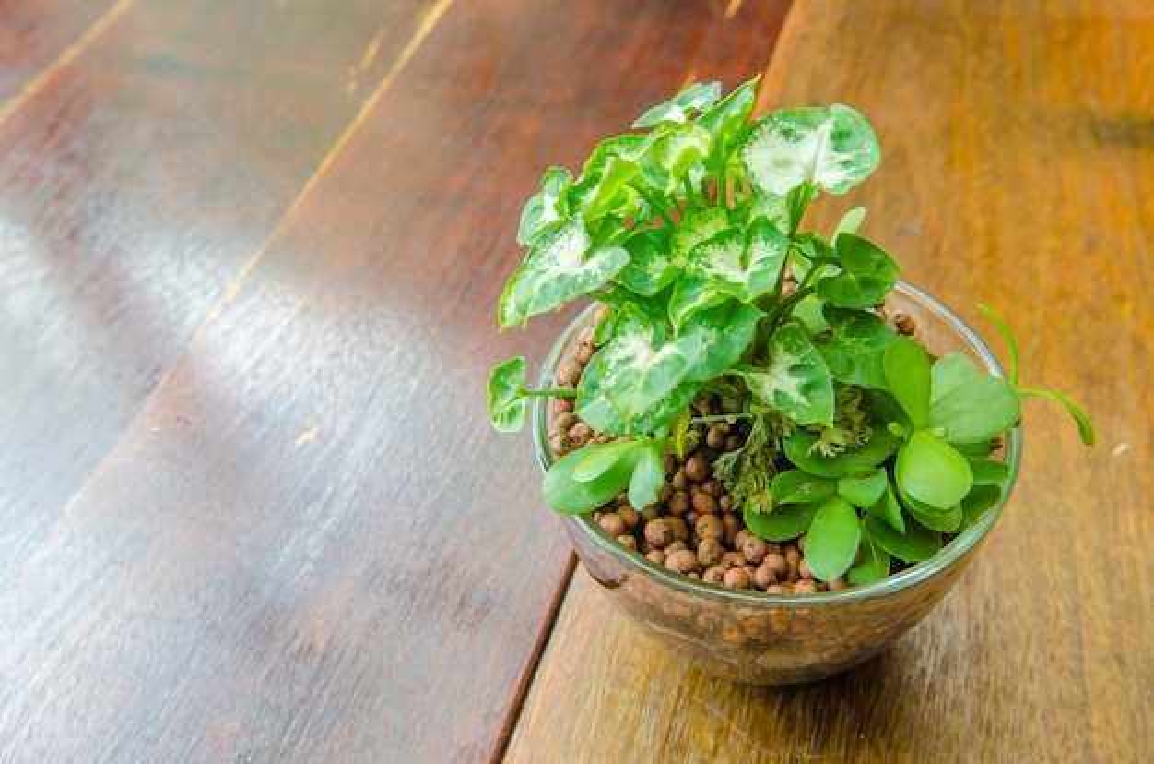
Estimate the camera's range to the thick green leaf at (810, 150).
0.47 m
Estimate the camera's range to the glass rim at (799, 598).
0.48 m
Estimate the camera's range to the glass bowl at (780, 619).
0.49 m
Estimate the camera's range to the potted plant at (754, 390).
0.48 m
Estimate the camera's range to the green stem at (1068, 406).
0.50 m
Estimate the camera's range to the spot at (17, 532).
0.64 m
